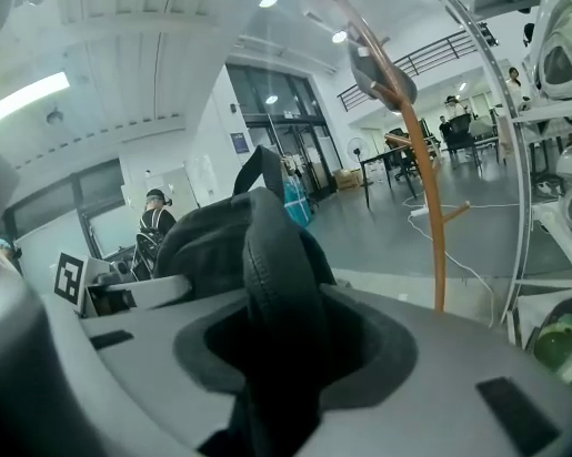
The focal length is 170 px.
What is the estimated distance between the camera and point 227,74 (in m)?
2.752

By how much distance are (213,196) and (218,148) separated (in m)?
1.038

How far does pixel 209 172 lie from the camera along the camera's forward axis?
240.7 cm

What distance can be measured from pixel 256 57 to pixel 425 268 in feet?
18.125

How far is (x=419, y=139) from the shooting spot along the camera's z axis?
29.0cm

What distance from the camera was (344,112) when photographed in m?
5.035

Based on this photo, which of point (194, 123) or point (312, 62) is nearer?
point (194, 123)

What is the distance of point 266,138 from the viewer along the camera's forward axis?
365.8 cm

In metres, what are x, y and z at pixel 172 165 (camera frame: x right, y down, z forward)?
(-1.779, -0.920, 2.221)

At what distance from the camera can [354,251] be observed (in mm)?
1455

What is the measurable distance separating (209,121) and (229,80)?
4.287 feet

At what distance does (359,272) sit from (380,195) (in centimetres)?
215.7

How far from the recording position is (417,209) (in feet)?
5.228

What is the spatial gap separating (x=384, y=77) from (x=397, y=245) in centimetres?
126.9

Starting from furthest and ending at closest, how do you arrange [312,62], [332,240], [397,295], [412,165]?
1. [312,62]
2. [412,165]
3. [332,240]
4. [397,295]

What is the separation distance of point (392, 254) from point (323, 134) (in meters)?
4.949

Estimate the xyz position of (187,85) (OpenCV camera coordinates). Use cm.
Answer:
(-137.5, -185.0, 158.2)

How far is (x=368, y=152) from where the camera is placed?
158.37 inches

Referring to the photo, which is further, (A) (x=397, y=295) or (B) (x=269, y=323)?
(A) (x=397, y=295)

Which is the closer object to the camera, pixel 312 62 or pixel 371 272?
pixel 371 272

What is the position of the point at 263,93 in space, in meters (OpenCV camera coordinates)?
(-0.648, -3.571, 3.598)

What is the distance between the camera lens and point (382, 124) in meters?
4.833

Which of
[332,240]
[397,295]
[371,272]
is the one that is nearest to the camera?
[397,295]
